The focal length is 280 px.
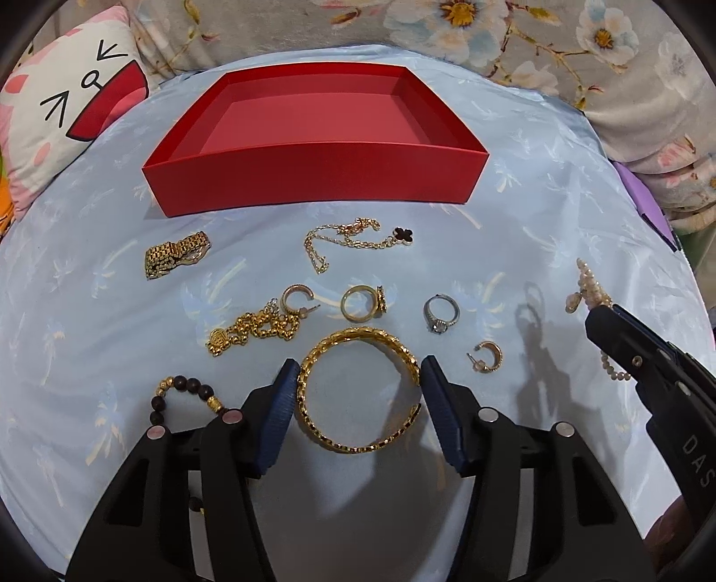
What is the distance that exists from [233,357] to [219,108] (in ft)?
0.99

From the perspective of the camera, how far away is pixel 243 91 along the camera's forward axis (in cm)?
27.6

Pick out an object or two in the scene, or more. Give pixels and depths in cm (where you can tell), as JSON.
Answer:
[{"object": "gold bangle", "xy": [354, 390]}, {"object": "cat cushion", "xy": [67, 116]}, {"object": "red box", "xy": [313, 177], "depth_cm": 16.8}]

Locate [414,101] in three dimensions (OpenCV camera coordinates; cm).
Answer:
(6.7, -22.5, 26.9)

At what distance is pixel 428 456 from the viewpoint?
0.11 metres

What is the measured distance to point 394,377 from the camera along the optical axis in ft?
0.42

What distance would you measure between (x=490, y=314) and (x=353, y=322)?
8.3cm

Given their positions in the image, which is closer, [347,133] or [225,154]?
[225,154]

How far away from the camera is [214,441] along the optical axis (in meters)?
0.06

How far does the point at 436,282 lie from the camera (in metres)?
0.16

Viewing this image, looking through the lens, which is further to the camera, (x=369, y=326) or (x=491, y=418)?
(x=369, y=326)

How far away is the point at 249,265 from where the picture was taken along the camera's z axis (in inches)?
6.08

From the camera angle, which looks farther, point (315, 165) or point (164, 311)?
point (315, 165)

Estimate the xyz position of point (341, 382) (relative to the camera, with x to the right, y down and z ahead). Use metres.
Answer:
(-0.008, 0.044, 0.126)

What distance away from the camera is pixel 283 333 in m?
0.13

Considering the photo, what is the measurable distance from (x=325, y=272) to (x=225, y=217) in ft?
0.28

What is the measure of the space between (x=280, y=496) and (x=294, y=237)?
0.478 feet

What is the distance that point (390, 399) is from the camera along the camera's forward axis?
0.12 metres
